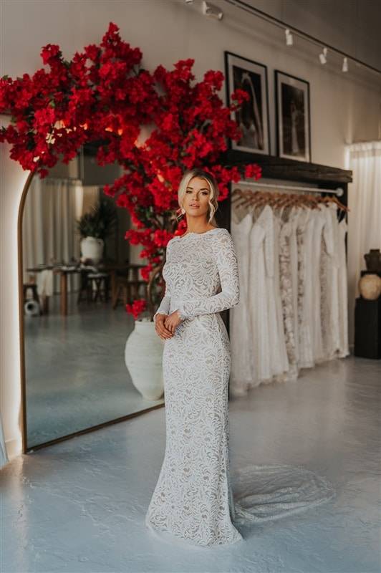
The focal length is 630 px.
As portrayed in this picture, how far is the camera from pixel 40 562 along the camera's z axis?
8.96 ft

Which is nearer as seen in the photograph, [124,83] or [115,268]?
[124,83]

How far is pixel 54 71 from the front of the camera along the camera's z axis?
3941 mm

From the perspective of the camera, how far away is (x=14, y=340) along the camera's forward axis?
13.3 ft

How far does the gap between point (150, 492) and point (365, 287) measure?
4.34 metres

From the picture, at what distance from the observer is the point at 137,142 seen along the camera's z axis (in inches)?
192

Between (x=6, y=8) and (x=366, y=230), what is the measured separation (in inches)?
198

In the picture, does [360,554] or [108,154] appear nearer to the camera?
[360,554]

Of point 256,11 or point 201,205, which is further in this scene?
point 256,11

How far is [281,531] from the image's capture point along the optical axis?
301 centimetres

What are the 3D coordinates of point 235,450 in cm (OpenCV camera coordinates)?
(30, 107, 411)

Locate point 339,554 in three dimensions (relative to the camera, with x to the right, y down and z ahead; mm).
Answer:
(659, 1190, 2793)

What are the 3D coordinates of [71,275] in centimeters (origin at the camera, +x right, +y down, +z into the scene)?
(-108, -10, 573)

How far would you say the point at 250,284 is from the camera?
5637 mm

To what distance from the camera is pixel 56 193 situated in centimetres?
569

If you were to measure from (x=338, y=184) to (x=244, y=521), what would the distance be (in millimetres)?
4846

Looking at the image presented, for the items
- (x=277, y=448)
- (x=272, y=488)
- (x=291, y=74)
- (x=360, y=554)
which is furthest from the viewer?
(x=291, y=74)

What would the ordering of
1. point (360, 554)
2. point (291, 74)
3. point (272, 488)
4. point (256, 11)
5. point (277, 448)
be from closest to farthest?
point (360, 554), point (272, 488), point (277, 448), point (256, 11), point (291, 74)

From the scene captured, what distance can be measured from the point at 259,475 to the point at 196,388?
1054mm

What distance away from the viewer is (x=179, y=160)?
4.85 m

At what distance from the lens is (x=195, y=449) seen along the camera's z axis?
9.56 ft

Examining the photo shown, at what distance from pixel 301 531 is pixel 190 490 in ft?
1.90

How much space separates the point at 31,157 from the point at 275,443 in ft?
7.97
